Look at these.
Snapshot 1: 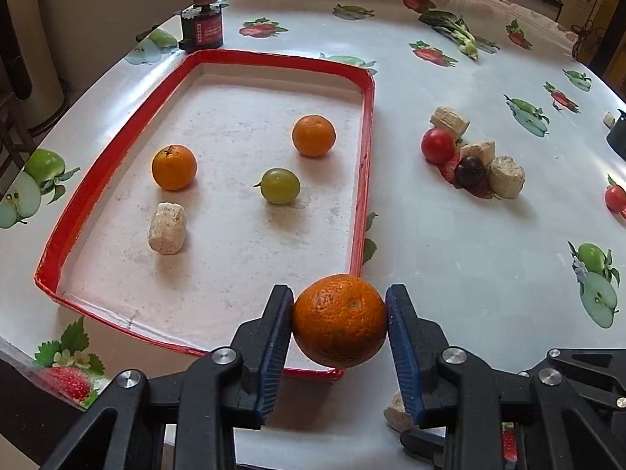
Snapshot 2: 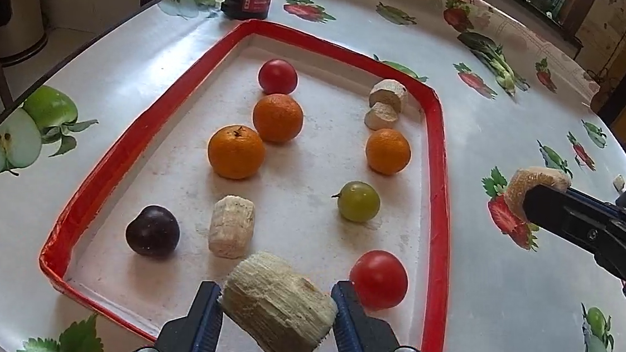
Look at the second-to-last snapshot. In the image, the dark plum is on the right.
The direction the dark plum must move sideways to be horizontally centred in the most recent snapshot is right.
